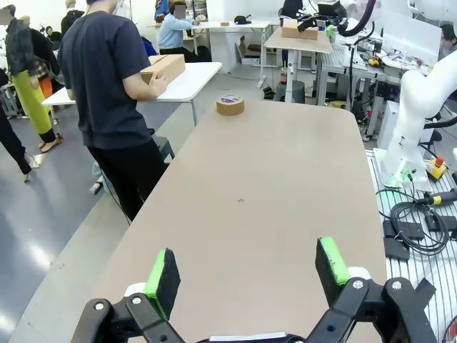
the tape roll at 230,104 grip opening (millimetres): 104
